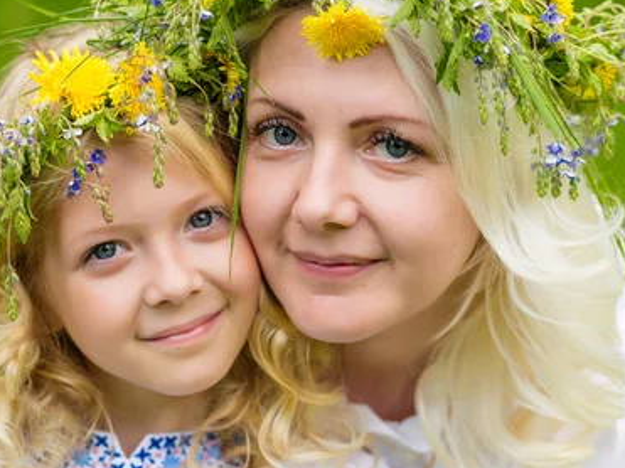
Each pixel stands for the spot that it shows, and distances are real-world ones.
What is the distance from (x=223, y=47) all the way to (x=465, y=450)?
3.20 ft

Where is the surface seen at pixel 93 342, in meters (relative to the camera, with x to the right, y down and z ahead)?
(-0.39, 0.20, 2.58)

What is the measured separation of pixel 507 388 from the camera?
2.93 meters

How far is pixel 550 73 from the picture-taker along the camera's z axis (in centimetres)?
245

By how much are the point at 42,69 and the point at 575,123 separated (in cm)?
92

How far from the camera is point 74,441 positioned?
9.05ft

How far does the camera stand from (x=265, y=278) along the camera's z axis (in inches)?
104

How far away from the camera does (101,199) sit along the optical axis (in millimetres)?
2283

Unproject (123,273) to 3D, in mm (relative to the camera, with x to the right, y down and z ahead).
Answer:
(-332, 70, 2527)

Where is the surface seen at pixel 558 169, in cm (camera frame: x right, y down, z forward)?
(40, -10, 236)

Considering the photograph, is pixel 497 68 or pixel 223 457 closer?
pixel 497 68

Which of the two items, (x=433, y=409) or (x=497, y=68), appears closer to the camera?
(x=497, y=68)

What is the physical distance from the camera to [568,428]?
2903 millimetres

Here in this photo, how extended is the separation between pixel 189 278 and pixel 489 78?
615 mm

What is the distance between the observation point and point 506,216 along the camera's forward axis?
2619mm

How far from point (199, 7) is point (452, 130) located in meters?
0.49

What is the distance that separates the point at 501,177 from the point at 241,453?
0.74m

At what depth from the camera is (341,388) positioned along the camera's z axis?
284 cm

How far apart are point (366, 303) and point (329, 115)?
13.6 inches

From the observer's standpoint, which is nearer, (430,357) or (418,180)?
(418,180)

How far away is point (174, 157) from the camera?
2504 millimetres
